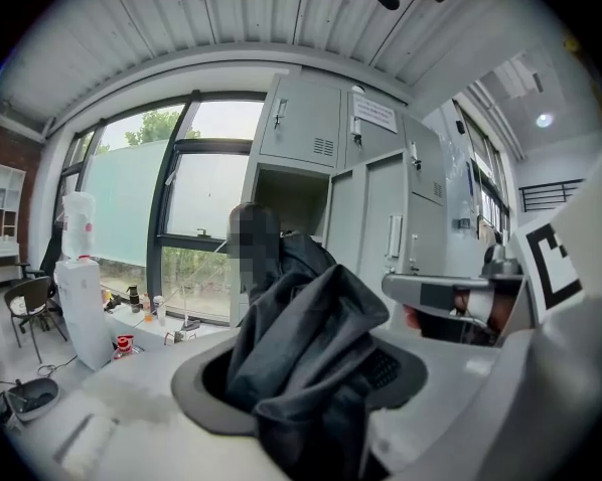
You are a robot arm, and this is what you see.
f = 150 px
What's the z-distance of the spot at pixel (250, 223) from the camera (m)? Just the number.
Answer:
0.11
Tell me the distance from the viewpoint to the spot at pixel (304, 207). (in m) Just the number.
Answer:
0.88
For this image, determine the depth of the spot at pixel (261, 148). (in m) Just the number.
Answer:
0.44
Which is closer: the spot at pixel (375, 289), the spot at pixel (276, 185)?
Answer:
spot at pixel (375, 289)
How far is the spot at pixel (241, 144) from where the picture was taken (m)? Just the number.
Answer:
1.05
Please report the distance between the lens and the spot at pixel (198, 163). (in m) Just the number.
Answer:
1.03
